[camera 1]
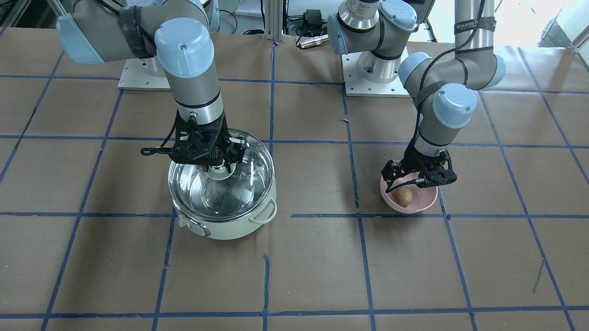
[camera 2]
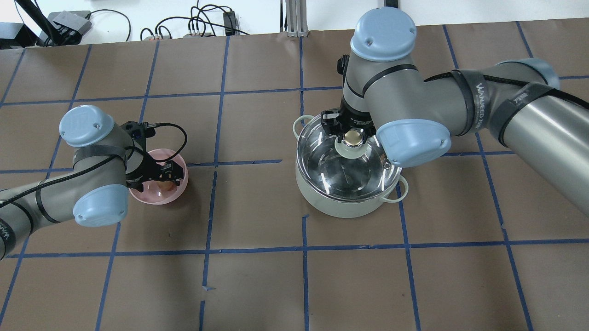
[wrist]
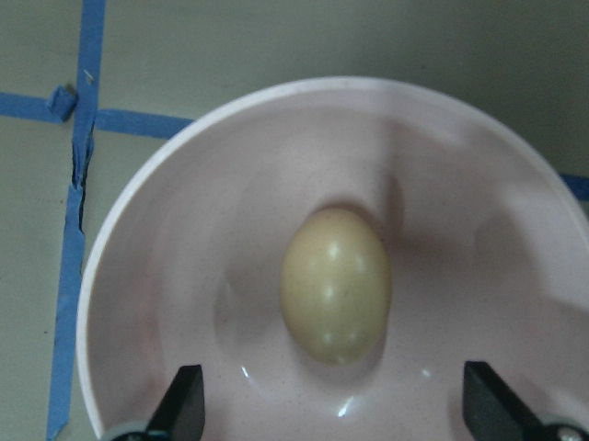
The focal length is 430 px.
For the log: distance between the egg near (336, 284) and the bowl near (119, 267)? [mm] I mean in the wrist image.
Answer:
72mm
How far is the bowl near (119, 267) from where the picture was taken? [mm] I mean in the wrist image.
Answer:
128mm
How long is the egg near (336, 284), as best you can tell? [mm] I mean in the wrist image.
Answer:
58mm
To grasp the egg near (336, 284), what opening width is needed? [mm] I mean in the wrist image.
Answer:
41mm
